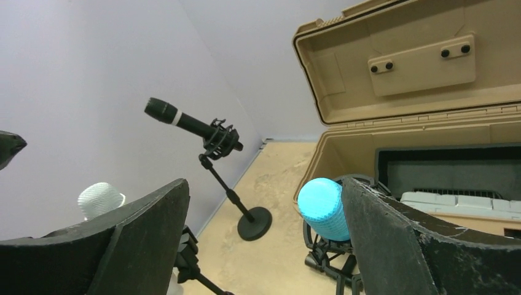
**Question:** Say whether the blue microphone is left of the gripper.
[A] No
[B] Yes
**Answer:** A

**Question:** Would the hand remain short of the blue microphone following a 5cm forward move along its axis?
[A] No
[B] Yes
**Answer:** A

